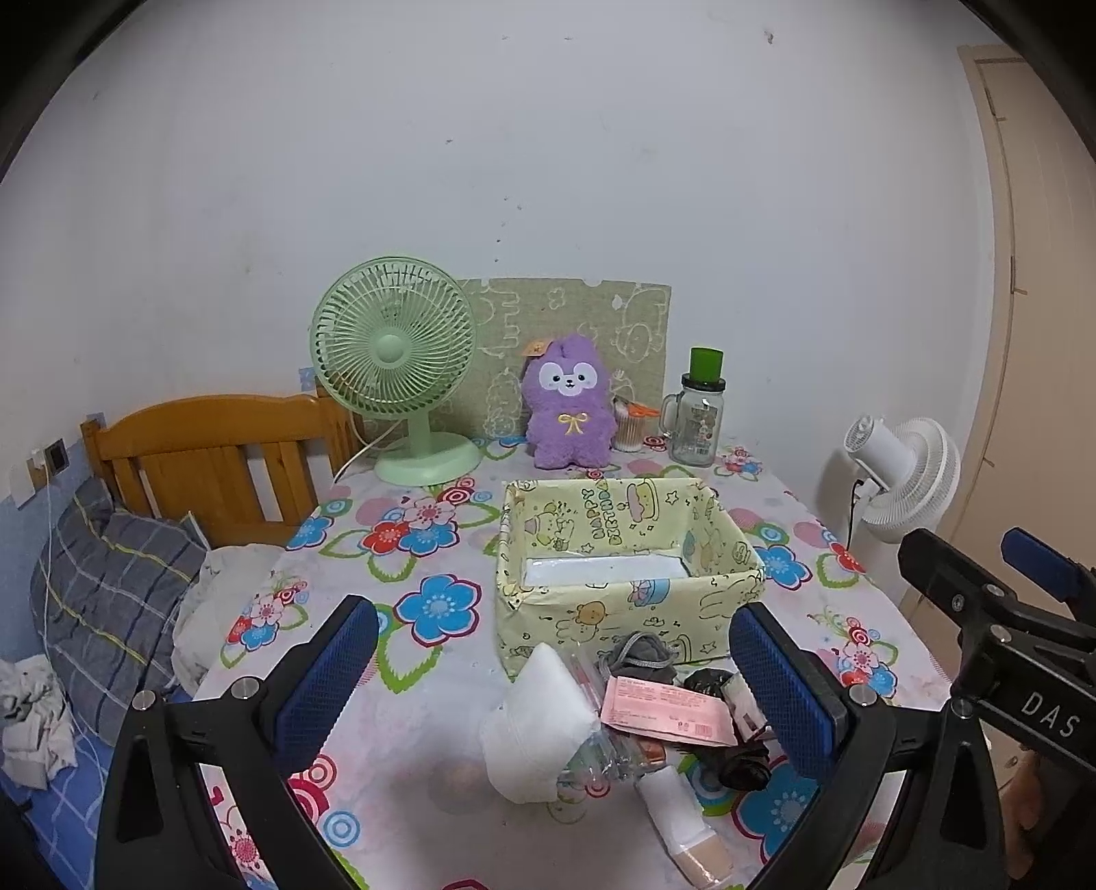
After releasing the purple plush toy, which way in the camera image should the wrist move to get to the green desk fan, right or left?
left

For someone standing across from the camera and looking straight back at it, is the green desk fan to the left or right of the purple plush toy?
right

